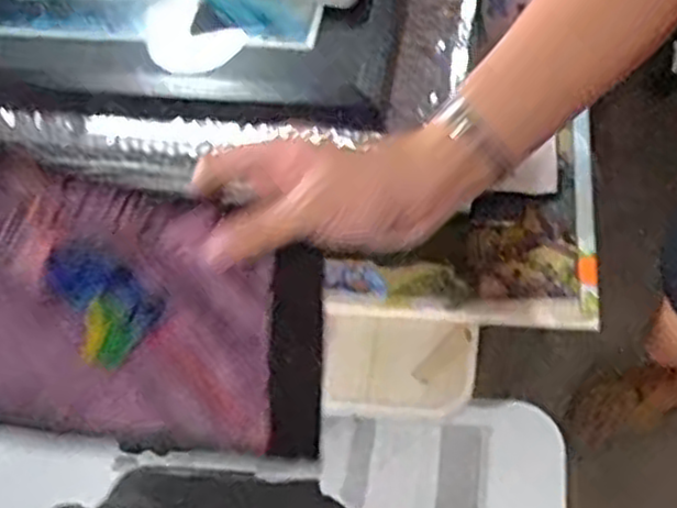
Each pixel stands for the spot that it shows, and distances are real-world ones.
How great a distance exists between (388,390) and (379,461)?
0.077m

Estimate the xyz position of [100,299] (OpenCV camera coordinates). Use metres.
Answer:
(-0.107, 0.020, 0.397)

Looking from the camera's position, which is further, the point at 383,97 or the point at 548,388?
the point at 548,388

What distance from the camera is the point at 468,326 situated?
2.158 ft

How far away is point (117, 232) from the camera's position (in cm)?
41.6

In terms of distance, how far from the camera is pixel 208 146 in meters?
0.671

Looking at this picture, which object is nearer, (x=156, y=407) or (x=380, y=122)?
(x=156, y=407)

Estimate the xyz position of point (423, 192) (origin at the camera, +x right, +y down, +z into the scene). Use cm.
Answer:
(4.5, -3.2, 42.8)

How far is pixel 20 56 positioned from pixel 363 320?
0.347 metres

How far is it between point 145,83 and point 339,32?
156mm

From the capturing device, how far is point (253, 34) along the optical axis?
657 mm

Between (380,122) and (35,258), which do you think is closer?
(35,258)

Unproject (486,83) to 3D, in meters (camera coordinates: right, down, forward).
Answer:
(0.080, -0.092, 0.432)

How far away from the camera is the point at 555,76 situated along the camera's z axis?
1.409ft

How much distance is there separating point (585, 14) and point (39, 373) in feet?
1.042

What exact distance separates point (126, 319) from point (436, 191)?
16.5 centimetres

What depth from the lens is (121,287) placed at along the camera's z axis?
0.406m

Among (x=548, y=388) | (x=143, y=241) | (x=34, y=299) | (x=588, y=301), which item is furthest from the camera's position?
(x=548, y=388)

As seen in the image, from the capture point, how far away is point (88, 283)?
398 mm

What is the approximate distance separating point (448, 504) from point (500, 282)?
181 mm

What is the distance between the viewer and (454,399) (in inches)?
24.71

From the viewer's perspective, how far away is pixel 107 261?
408 millimetres

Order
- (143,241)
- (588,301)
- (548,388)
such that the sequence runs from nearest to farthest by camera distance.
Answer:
1. (143,241)
2. (588,301)
3. (548,388)
